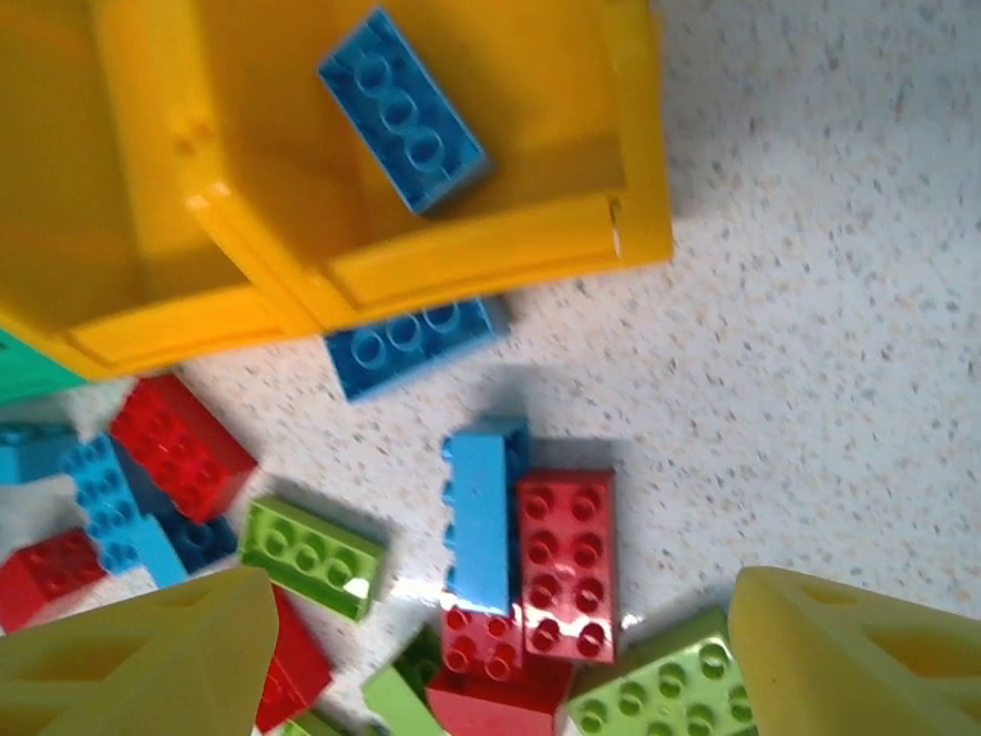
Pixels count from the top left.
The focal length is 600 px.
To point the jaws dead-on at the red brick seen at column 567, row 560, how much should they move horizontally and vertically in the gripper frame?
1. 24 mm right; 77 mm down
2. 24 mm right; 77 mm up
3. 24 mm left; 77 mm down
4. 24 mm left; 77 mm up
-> 1
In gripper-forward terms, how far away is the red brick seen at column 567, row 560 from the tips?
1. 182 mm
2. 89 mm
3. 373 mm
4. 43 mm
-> 2
